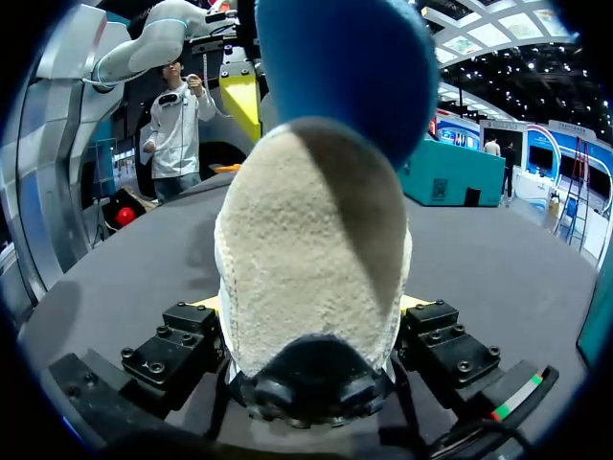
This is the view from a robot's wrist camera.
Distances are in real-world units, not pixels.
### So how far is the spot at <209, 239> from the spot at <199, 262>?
0.056 metres

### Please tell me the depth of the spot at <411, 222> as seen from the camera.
0.300 metres

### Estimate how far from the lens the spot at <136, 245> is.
0.222 metres

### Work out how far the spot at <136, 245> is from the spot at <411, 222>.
0.433 metres

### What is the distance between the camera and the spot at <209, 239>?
0.251 metres

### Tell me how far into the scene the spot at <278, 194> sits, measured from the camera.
0.047 metres

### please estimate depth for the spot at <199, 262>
0.201 metres

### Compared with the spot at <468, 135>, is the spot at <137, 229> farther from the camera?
no

